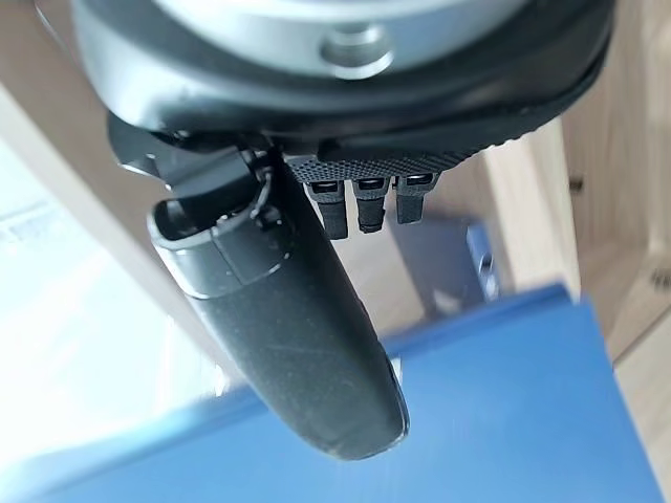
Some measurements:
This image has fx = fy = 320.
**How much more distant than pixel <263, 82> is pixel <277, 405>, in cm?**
About 2.6 centimetres.

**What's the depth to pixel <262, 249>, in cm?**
About 5.2 centimetres.

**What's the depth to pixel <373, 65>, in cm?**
About 4.3 centimetres.

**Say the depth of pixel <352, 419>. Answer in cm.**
About 7.6 centimetres.

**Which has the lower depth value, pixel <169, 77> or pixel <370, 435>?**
Pixel <169, 77>.

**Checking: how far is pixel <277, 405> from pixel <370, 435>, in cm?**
About 2.7 centimetres.

